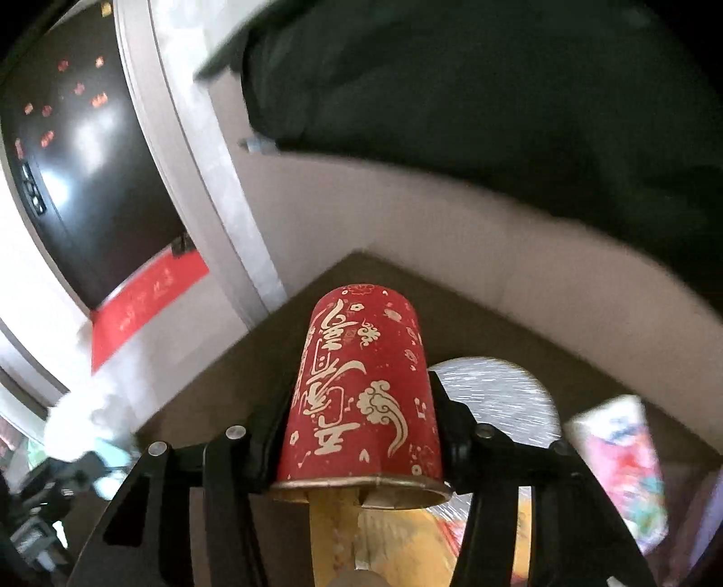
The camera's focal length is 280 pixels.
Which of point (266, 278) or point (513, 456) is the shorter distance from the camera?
Point (513, 456) is in front.

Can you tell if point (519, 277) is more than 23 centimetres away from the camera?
No.

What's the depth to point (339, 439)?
Depth: 5.6 centimetres.

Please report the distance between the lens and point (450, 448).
It's roughly 6.4 centimetres from the lens.

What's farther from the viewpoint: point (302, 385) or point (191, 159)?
I'd go with point (191, 159).

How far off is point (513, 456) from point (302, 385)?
Best guess: 6.3 centimetres.

